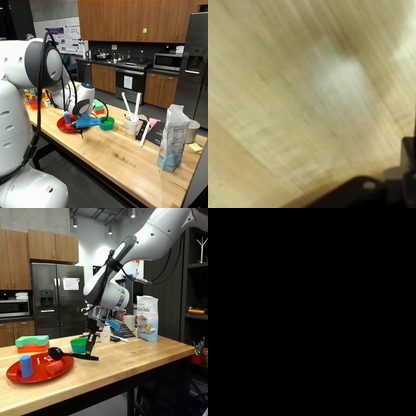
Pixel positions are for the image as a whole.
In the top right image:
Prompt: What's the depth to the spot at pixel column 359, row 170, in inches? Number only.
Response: 8.9

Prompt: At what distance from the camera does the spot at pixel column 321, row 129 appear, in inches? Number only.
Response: 8.2

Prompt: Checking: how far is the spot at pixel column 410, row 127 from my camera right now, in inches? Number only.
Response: 8.2

